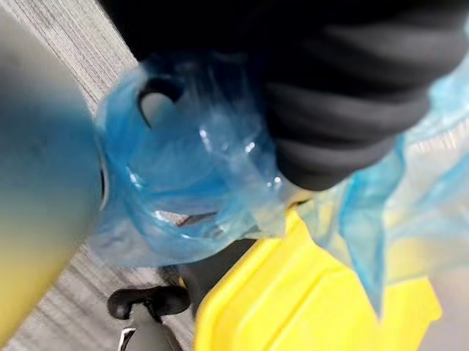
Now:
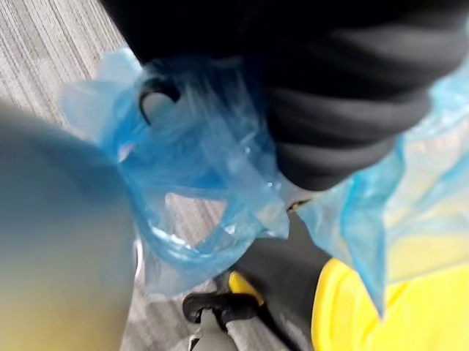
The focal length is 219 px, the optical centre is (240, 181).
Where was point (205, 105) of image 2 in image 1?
moved
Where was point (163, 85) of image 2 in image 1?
on the gripper
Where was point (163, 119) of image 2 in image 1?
moved
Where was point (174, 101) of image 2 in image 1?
on the gripper
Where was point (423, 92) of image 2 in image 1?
on the gripper
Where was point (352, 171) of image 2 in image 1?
on the gripper
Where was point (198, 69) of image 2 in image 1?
moved
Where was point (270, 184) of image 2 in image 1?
moved
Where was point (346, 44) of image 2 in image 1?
on the gripper
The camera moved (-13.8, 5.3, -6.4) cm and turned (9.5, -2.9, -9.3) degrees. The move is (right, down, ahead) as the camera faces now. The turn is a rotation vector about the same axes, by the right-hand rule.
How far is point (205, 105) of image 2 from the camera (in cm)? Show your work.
In image 1: it moved, so can't triangulate
Depth by eye ≈ 7.2 cm
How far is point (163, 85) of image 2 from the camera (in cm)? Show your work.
In image 1: it moves with the camera, so can't triangulate
Depth by eye ≈ 7.5 cm
